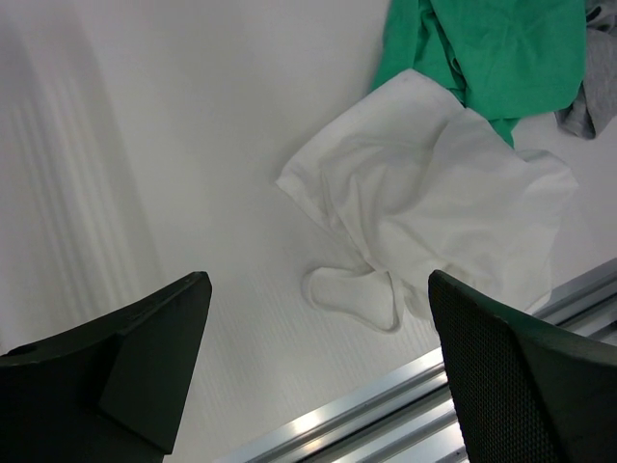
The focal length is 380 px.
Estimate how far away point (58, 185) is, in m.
0.297
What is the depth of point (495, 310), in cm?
10.1
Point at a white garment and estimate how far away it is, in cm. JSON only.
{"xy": [410, 177], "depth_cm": 27.0}
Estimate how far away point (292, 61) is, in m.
0.336
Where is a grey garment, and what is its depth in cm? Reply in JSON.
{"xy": [588, 116], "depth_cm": 35.1}
